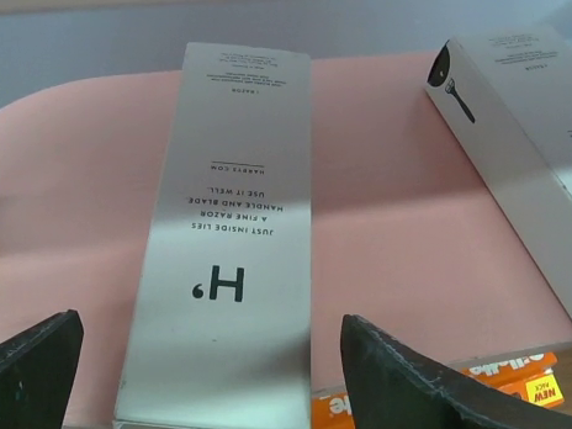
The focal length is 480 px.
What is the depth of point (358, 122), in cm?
24.5
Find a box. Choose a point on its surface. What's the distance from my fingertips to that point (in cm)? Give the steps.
Where the fingertips would meet: at (209, 327), depth: about 14.8 cm
Box: at (216, 374), depth: about 14.2 cm
Ahead = object depth - fingertip depth = 14.2 - 14.8 = -0.6 cm
Right of the fingertips: about 0.2 cm
Down from the fingertips: about 1.3 cm
Distance = sqrt(ahead^2 + right^2 + down^2) = sqrt((-0.6)^2 + 0.2^2 + 1.3^2) = 1.4 cm
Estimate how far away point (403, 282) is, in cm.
19.7
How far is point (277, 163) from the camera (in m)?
0.186
